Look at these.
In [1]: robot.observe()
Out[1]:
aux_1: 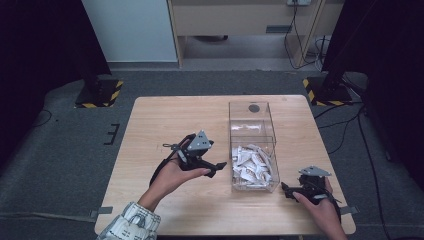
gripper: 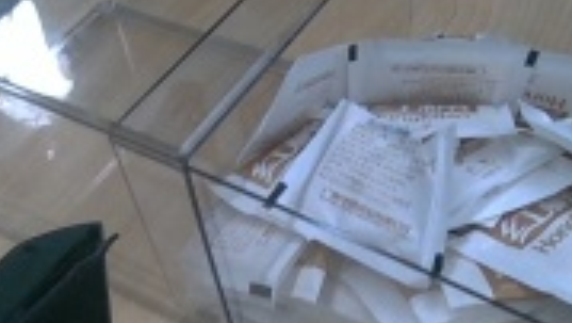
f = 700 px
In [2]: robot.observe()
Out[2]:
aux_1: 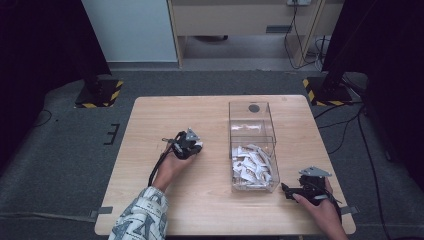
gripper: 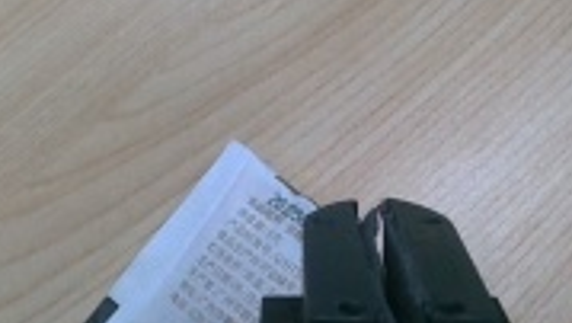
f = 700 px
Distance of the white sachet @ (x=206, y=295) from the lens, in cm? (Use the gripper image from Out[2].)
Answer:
about 12.3 cm
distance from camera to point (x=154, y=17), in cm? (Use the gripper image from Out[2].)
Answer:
about 16.6 cm
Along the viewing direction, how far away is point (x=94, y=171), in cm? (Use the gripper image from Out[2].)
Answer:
about 14.7 cm
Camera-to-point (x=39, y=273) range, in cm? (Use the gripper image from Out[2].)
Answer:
about 13.7 cm
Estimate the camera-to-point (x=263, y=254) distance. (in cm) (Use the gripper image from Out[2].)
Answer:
about 12.2 cm
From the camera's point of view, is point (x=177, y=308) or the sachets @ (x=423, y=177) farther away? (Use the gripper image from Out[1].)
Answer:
point (x=177, y=308)
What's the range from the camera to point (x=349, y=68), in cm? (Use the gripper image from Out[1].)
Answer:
about 27.2 cm
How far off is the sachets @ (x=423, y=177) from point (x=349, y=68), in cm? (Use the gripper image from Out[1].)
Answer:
about 7.0 cm
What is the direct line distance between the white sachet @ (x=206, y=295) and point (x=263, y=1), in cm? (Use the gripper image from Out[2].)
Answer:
about 7.5 cm
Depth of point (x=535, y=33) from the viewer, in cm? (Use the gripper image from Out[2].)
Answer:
about 15.4 cm
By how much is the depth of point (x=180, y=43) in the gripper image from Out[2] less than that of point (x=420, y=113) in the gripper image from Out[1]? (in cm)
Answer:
10.5 cm
